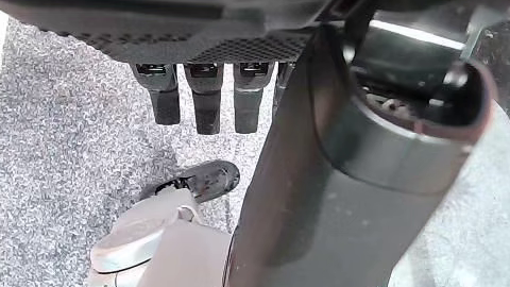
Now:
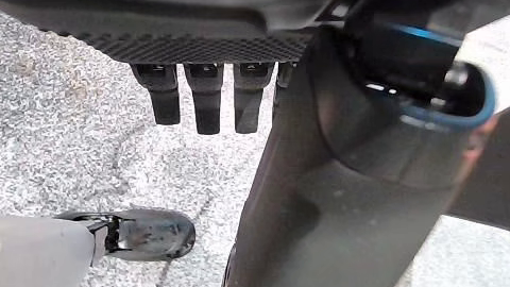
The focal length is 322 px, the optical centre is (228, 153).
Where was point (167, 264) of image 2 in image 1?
[226, 196]
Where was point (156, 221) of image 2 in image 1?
[209, 171]
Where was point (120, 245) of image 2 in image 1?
[193, 194]
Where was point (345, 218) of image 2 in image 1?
on the gripper
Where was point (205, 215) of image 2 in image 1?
[240, 153]
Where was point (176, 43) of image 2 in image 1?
on the gripper
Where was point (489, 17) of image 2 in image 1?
on the gripper
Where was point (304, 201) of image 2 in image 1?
on the gripper
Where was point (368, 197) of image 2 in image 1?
on the gripper
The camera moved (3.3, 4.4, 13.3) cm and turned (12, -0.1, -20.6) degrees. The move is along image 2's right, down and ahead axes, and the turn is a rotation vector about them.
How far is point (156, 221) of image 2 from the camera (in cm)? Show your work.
In image 1: (209, 171)
Lens distortion: small
With the camera's turn undone = (209, 171) rotated by (-12, 0.1, 20.6) degrees = (191, 231)
Shift in x = 191 - 156 = 35 px
Pixels from centre = 191 - 228 = -37 px
Depth = (focal length * move right - pixels from centre * move ahead) / shift = (322 * 3.3 - (-37) * 13.3) / 35 = (1062.6 - (-492.1)) / 35 = 1554.7 / 35 = 44.4 cm
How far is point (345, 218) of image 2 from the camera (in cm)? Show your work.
In image 1: it moves with the camera, so can't triangulate
Depth by eye: about 5.2 cm
